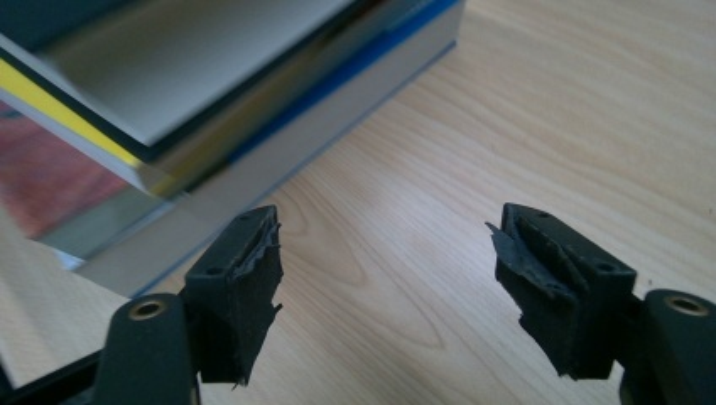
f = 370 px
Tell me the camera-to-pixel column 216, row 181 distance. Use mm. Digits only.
152
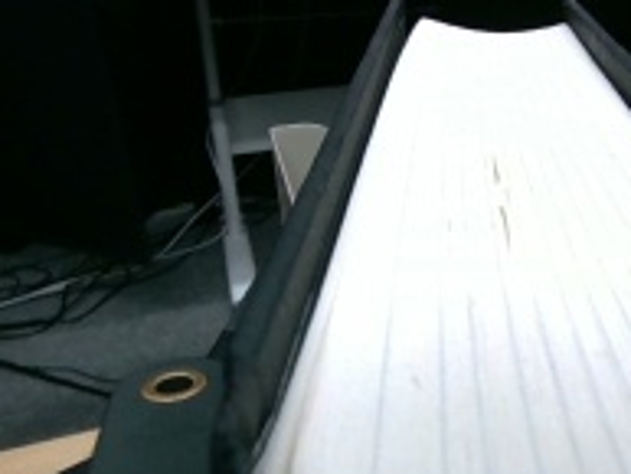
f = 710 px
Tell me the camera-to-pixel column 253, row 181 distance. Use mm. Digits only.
2142
